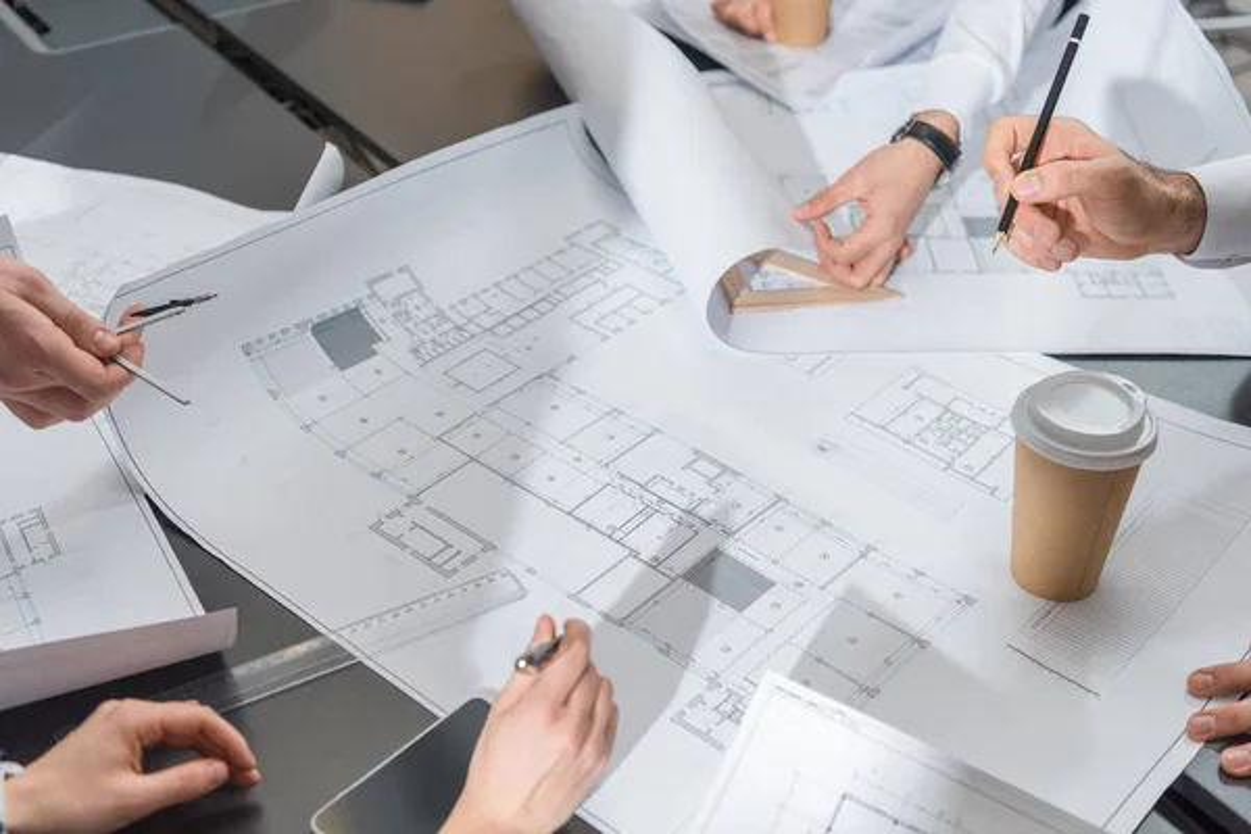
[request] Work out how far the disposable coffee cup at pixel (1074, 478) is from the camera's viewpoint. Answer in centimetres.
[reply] 116.7 cm
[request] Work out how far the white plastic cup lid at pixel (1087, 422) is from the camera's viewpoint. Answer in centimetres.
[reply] 116.8 cm
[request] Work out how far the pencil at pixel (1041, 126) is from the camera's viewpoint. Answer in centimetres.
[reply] 136.3 cm
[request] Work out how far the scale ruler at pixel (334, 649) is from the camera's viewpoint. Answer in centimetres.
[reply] 121.7 cm
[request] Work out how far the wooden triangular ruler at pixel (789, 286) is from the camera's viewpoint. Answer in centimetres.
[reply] 147.1 cm
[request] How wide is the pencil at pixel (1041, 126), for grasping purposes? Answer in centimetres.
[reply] 0.7 cm
